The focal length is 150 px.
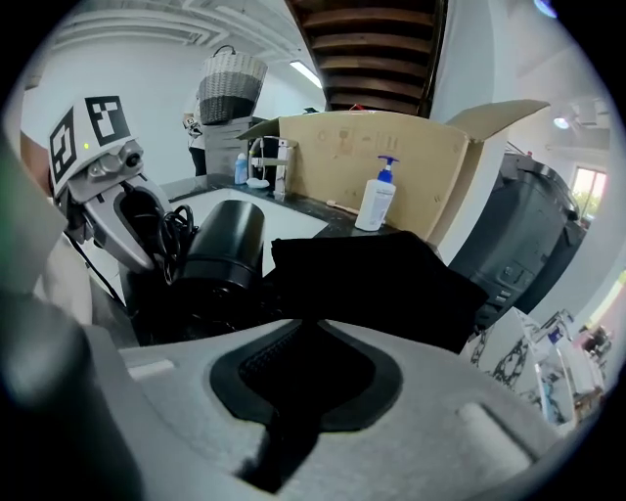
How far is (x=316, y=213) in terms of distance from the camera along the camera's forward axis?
0.377 m

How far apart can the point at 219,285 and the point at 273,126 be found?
24.92 inches

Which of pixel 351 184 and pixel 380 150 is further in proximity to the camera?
pixel 351 184

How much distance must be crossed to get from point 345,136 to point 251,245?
1.171 ft

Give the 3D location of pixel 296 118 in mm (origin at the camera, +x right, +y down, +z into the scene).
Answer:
(-36, -372, 347)

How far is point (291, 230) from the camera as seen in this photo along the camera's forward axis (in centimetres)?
30.6

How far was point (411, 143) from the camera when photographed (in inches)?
9.58

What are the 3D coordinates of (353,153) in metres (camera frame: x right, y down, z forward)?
(0.111, -0.236, 0.326)

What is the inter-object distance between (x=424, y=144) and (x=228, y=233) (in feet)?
1.294

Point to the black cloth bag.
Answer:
[383,277]

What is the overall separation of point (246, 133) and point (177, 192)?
340 millimetres

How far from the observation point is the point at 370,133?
0.912ft

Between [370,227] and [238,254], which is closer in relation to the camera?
[238,254]

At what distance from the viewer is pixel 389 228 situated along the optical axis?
365mm

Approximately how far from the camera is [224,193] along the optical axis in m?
0.458

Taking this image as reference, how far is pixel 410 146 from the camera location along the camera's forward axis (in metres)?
0.248

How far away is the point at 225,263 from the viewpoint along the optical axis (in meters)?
0.108

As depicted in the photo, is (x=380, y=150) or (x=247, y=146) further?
(x=247, y=146)
